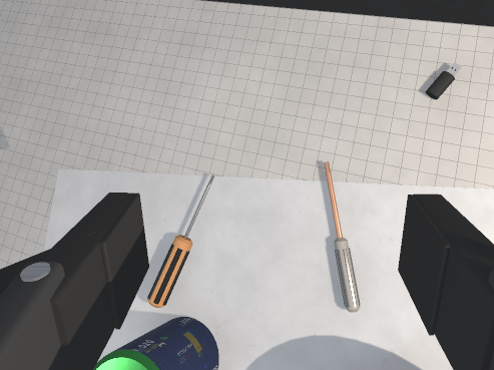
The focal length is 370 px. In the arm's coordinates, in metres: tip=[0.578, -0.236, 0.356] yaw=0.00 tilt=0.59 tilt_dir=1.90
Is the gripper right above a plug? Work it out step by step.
Plug: at (442, 82)
Where the gripper would land: (332, 222)
Offset right in the picture ~ 0.111 m
Offset up in the picture ~ 0.133 m
Picture right, in the arm's axes = (cos(yaw), sin(yaw)) = (cos(0.00), sin(0.00)) = (1.000, 0.000)
Picture up, in the arm's axes = (-sin(yaw), cos(yaw)) = (0.000, 1.000)
Move = offset right * picture right + offset up * picture up = 0.111 * (1.000, 0.000) + 0.133 * (0.000, 1.000) = (0.111, 0.133) m
New position = tip + move = (0.578, -0.236) + (0.111, 0.133) = (0.689, -0.103) m
Length of the move = sqrt(0.111**2 + 0.133**2) = 0.173 m
Lined up (within 0.02 m)? 0.173 >= 0.02, so no
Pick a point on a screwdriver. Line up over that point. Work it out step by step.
Screwdriver: at (343, 255)
Where the gripper would land: (332, 222)
Offset right in the picture ~ 0.010 m
Offset up in the picture ~ -0.029 m
Picture right, in the arm's axes = (cos(yaw), sin(yaw)) = (cos(0.00), sin(0.00)) = (1.000, 0.000)
Picture up, in the arm's axes = (-sin(yaw), cos(yaw)) = (0.000, 1.000)
Move = offset right * picture right + offset up * picture up = 0.010 * (1.000, 0.000) + (-0.029) * (0.000, 1.000) = (0.010, -0.029) m
New position = tip + move = (0.578, -0.236) + (0.010, -0.029) = (0.588, -0.265) m
Length of the move = sqrt(0.010**2 + (-0.029)**2) = 0.031 m
Lined up before the move (within 0.02 m)? 0.031 >= 0.02, so no
